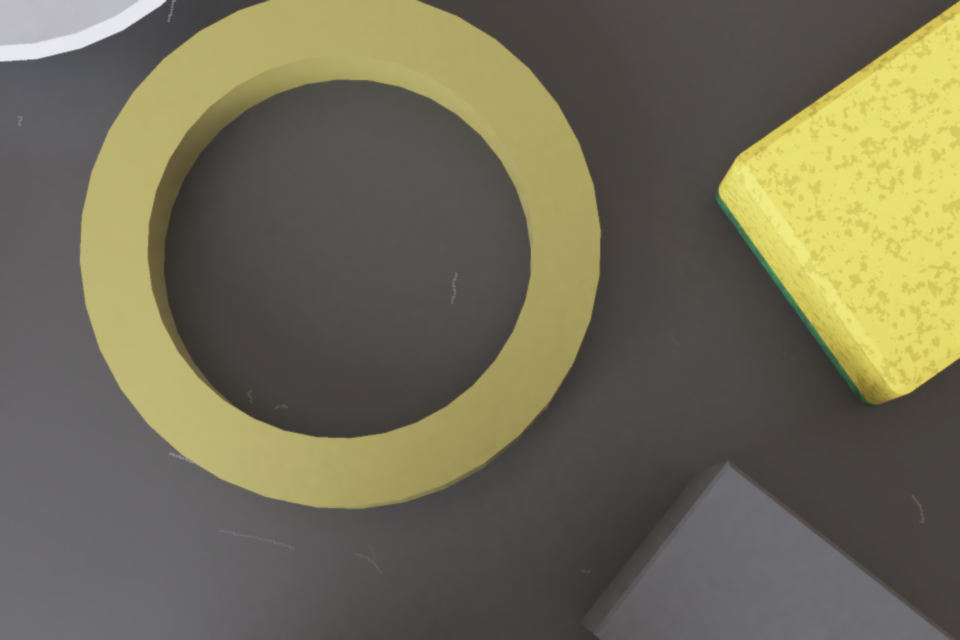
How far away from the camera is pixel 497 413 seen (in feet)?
1.533

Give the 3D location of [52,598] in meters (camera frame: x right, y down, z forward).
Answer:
(-0.087, 0.057, 0.488)

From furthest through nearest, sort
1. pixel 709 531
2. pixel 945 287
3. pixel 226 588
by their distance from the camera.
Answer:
pixel 226 588, pixel 945 287, pixel 709 531

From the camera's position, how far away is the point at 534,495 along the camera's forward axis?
490 mm

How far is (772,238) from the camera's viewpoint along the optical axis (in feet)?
1.526

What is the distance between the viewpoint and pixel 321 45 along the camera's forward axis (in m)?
0.474

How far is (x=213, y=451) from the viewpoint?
467 millimetres

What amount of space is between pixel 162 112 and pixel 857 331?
14.2 cm

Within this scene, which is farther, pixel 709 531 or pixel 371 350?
pixel 371 350

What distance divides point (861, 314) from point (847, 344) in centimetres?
1.3

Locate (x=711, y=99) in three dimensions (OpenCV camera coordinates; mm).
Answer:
(48, -46, 497)

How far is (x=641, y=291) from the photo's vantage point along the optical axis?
0.494 meters

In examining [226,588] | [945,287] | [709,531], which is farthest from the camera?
[226,588]

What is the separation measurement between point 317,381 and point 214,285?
0.096ft

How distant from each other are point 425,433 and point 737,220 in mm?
80

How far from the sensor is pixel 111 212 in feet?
1.546

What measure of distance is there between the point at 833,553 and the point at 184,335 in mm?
146

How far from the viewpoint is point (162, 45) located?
1.637 feet

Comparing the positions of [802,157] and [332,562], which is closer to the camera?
[802,157]

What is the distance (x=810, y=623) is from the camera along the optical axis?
1.389 ft

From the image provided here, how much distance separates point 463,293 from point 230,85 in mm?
65

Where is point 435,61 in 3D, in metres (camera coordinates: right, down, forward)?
(-0.009, -0.051, 0.474)
